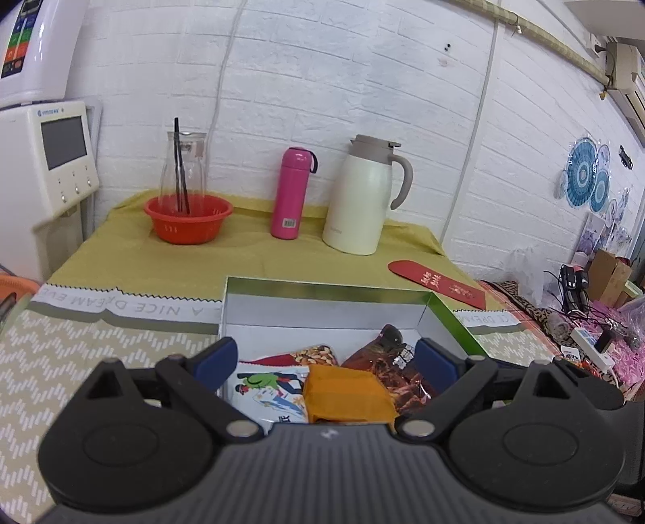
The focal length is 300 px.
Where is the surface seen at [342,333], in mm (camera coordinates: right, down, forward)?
(13, 85, 389)

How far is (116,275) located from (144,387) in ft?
1.310

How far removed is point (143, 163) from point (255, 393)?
0.603 meters

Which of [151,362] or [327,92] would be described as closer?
[151,362]

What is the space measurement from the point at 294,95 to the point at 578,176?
1.155 m

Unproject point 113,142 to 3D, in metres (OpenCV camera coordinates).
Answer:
(-0.505, -0.289, 0.511)

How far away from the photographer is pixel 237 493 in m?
0.041

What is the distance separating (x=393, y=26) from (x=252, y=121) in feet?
1.374

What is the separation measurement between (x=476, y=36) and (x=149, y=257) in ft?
3.159

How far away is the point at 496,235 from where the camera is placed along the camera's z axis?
910mm

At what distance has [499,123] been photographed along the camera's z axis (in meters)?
0.720

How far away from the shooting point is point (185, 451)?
0.049 m

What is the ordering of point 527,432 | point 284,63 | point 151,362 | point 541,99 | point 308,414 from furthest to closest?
point 541,99 > point 284,63 > point 151,362 > point 308,414 > point 527,432

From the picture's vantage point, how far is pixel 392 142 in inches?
23.00

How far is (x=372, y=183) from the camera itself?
0.609 m

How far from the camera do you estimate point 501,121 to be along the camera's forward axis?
719mm

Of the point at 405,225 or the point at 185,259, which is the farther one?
the point at 405,225

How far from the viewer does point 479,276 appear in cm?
97.8

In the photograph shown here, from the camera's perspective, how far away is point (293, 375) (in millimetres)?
253

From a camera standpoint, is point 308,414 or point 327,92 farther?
point 327,92

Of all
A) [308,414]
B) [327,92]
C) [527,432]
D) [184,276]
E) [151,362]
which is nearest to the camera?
[527,432]

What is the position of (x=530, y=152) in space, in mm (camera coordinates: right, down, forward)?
(662, -388, 791)
